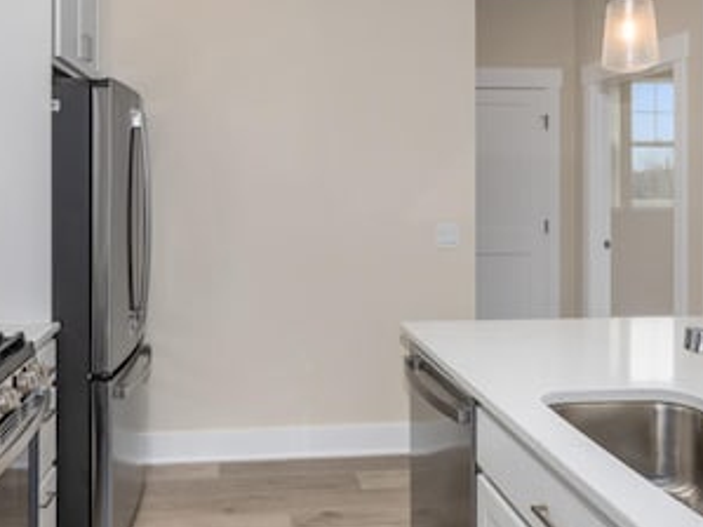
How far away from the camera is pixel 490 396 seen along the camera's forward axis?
1671mm

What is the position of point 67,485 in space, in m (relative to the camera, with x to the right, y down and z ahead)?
(-1.01, 0.77, 2.57)

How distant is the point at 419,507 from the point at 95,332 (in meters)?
1.23

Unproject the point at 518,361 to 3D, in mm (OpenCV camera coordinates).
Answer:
(422, 243, 1958)

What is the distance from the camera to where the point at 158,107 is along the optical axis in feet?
11.4

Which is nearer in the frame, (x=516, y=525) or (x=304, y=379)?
(x=516, y=525)

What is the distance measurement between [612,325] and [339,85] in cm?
187

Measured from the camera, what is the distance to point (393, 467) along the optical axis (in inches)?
144

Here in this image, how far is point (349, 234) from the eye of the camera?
12.2ft

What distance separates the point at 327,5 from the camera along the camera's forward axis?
11.7ft

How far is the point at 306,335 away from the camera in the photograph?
3728mm

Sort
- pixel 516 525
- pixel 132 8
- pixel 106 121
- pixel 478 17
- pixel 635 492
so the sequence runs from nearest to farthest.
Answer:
pixel 635 492 → pixel 516 525 → pixel 106 121 → pixel 132 8 → pixel 478 17

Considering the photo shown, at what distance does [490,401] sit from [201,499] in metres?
1.95

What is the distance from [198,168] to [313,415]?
1372mm

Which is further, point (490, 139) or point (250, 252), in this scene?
point (490, 139)

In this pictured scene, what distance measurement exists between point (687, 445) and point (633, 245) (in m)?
3.60

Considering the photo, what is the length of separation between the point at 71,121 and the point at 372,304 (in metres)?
1.86

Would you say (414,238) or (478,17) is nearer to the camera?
(414,238)

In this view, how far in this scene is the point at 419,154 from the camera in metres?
3.74

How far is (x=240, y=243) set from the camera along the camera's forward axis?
11.9 feet

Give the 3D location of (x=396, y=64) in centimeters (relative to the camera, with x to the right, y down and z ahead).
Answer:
(22, -103, 367)

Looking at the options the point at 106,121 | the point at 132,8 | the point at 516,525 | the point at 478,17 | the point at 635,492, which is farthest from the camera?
the point at 478,17

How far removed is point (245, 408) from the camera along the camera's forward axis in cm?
370
